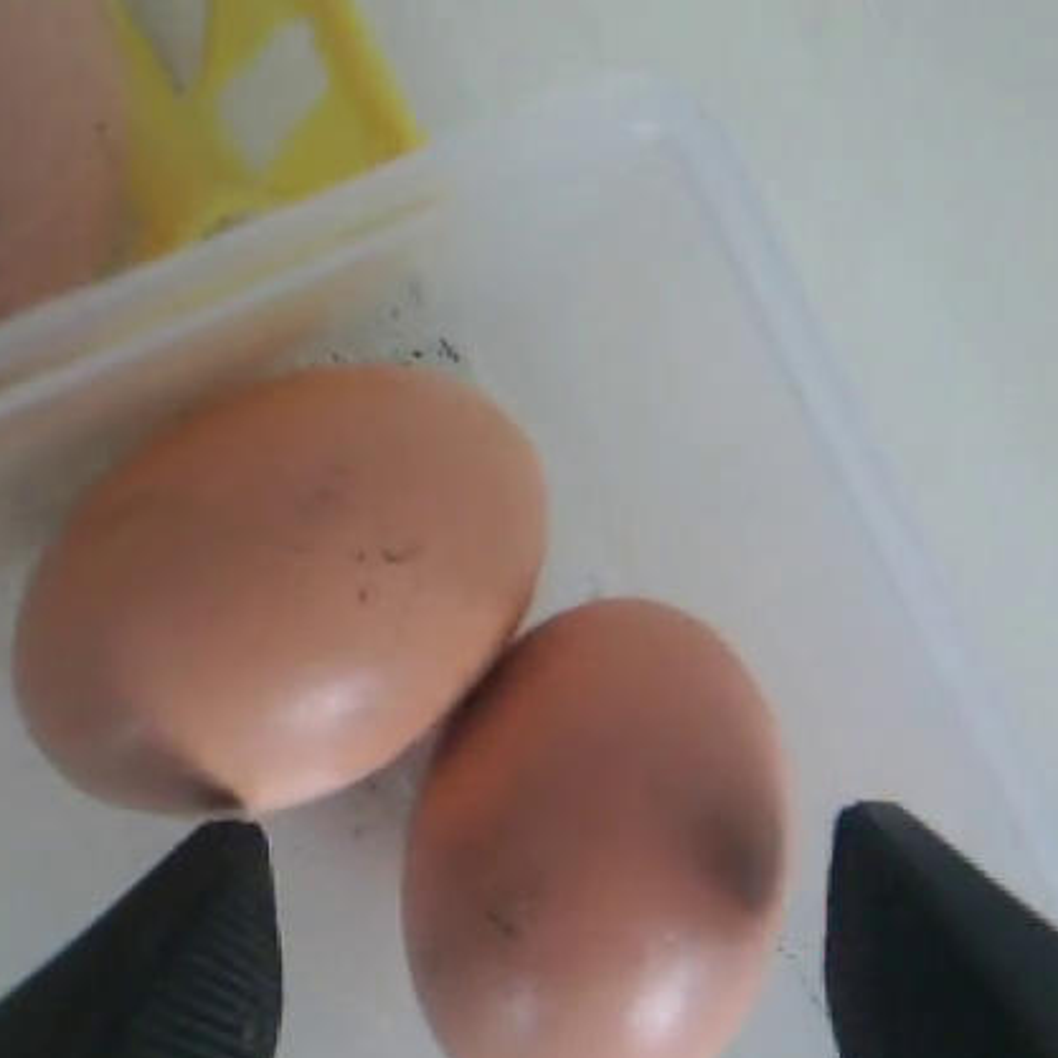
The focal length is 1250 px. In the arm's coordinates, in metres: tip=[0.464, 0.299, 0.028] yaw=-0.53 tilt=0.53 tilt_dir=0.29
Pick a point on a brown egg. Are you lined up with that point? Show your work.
Brown egg: at (597, 833)
Spot straight below the gripper: (549, 909)
Error right in the picture ≈ 0.005 m
Error up in the picture ≈ 0.006 m
Picture right, in the arm's axes = (cos(yaw), sin(yaw)) = (cos(-0.53), sin(-0.53)) = (0.863, -0.506)
Picture up, in the arm's axes = (-sin(yaw), cos(yaw)) = (0.506, 0.863)
Move = error right × picture right + error up × picture up = 0.005 × (0.863, -0.506) + 0.006 × (0.506, 0.863) = (0.007, 0.003) m
Target = tip + move = (0.464, 0.299) + (0.007, 0.003) = (0.471, 0.302) m
Distance to move = √(0.007² + 0.003²) = 0.008 m
Lined up (within 0.02 m)? 0.008 < 0.02, so yes
